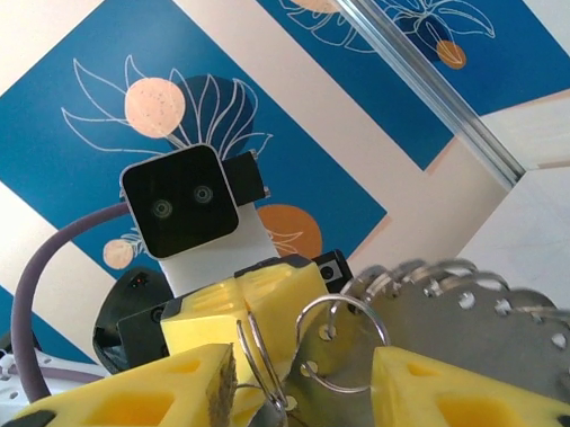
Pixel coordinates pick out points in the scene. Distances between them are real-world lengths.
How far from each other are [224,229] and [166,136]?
0.609 meters

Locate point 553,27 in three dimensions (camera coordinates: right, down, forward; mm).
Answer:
(350, -242, 558)

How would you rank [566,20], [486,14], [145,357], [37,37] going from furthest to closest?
[37,37] > [486,14] > [566,20] > [145,357]

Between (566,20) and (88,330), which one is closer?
(566,20)

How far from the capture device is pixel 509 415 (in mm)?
65

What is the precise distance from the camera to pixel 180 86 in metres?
0.765

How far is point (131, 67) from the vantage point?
75.0 centimetres

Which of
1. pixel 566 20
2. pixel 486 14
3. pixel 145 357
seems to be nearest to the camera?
pixel 145 357

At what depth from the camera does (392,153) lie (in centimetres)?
83.3

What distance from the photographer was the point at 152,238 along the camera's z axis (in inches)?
7.58

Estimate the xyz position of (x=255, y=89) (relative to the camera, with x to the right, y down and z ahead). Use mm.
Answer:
(-53, -221, 787)

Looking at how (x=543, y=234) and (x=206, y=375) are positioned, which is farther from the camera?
(x=543, y=234)

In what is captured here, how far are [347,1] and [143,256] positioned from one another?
57.9cm

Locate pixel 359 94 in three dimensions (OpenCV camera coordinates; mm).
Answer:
(140, -223, 820)

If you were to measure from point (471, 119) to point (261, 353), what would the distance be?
842 millimetres

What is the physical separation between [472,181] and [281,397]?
0.847m

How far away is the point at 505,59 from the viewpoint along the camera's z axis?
26.02 inches

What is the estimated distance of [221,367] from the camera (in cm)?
8.1

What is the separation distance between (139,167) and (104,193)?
0.608m

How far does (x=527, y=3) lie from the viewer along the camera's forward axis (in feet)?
1.830

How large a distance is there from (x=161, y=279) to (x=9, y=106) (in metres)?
0.625

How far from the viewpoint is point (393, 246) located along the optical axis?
32.92 inches

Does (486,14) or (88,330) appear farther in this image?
(88,330)
